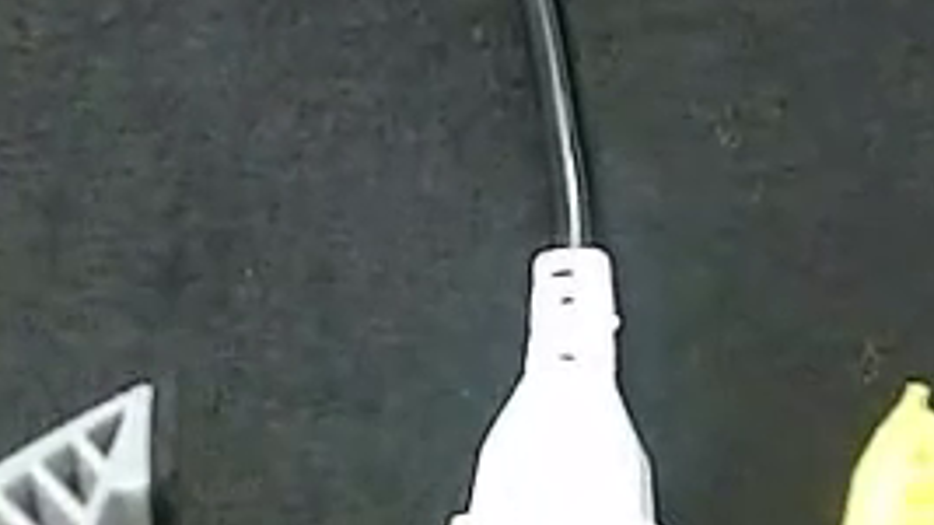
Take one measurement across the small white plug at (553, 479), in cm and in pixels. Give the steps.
Physical span ≈ 2.1 cm
Edge pixels: (470, 498), (647, 458)
Apparent span = sqrt((647 - 470)^2 + (498 - 458)^2) = 181 px
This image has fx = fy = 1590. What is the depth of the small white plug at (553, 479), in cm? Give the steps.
Distance from the camera = focal length * physical span / apparent span = 1590 * 2.1 / 181 = 18.4 cm
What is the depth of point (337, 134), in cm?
20.4
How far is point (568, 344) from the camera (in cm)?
18.7
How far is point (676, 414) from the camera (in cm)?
19.1
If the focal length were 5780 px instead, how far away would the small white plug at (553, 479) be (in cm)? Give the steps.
Distance from the camera = focal length * physical span / apparent span = 5780 * 2.1 / 181 = 67.1 cm
